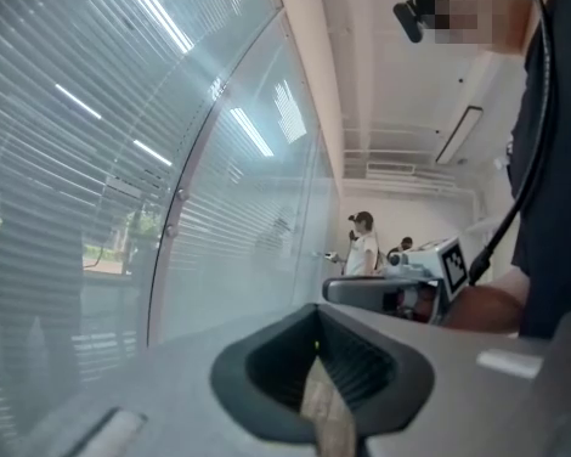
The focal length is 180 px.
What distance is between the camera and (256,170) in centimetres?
81.0

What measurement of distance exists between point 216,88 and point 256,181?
0.416 m

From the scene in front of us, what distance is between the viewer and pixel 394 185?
3168 mm

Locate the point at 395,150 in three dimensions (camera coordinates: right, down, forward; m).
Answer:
(2.218, -1.586, 3.126)

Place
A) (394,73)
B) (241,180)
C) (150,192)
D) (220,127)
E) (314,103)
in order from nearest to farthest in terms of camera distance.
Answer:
(150,192), (220,127), (241,180), (314,103), (394,73)

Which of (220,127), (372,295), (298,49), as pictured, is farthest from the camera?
(298,49)

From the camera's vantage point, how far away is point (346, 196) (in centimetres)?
384.7

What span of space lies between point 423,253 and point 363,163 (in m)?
4.115

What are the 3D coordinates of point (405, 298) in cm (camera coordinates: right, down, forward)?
(12.9, 7.9, 17.1)

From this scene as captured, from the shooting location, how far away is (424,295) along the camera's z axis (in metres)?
0.169

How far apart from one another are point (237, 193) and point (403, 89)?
2.914 meters

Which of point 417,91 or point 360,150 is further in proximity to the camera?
point 360,150

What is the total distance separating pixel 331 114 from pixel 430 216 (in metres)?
2.978

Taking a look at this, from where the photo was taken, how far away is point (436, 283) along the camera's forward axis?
0.164m

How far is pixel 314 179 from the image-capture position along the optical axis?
165.8 cm

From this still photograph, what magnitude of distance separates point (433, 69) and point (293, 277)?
10.103ft

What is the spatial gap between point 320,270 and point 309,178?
1.170 meters

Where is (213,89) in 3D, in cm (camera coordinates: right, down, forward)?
(-24.9, -45.1, 49.4)

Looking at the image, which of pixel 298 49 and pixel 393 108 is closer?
pixel 298 49

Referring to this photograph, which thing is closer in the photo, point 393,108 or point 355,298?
point 355,298

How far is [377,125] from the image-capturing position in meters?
2.717

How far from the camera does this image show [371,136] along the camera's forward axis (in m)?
3.012

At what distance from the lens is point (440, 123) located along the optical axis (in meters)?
2.163
